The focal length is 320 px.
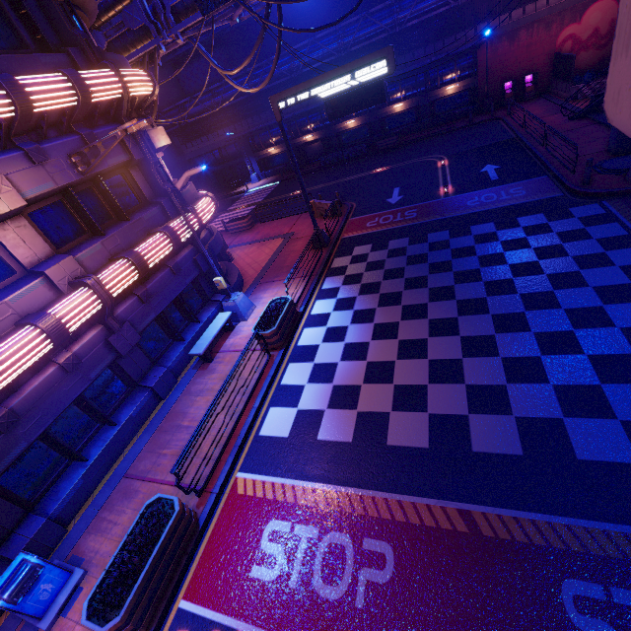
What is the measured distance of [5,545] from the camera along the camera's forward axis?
7492 millimetres

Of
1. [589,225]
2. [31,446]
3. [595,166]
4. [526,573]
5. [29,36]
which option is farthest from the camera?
[595,166]

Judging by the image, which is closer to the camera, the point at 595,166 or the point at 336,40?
the point at 595,166

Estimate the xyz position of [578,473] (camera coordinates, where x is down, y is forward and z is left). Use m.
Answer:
(2.96, 5.90, -4.91)

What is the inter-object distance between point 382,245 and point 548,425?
35.5ft

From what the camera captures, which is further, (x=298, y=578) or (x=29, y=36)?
(x=29, y=36)

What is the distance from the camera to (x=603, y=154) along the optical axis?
50.3 feet

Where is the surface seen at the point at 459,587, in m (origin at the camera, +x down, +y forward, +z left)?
(4.49, 5.21, -2.39)

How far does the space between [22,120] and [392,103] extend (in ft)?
113

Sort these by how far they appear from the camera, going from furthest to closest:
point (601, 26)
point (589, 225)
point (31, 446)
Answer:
point (601, 26) > point (589, 225) > point (31, 446)

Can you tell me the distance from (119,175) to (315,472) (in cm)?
1196

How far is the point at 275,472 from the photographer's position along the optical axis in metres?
7.91

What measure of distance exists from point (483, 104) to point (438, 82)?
187 inches

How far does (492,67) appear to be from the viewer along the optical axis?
93.1 ft

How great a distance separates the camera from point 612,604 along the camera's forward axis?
4.55 metres

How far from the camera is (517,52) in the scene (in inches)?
1078

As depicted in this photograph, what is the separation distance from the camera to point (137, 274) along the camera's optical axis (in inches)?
396

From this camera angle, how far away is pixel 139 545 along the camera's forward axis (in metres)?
6.44

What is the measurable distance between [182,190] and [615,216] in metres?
16.7

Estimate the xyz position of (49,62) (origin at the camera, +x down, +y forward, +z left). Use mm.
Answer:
(-7195, 8977, 7560)

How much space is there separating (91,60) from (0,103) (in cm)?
404

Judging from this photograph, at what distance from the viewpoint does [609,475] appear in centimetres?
572

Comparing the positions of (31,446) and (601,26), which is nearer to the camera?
(31,446)
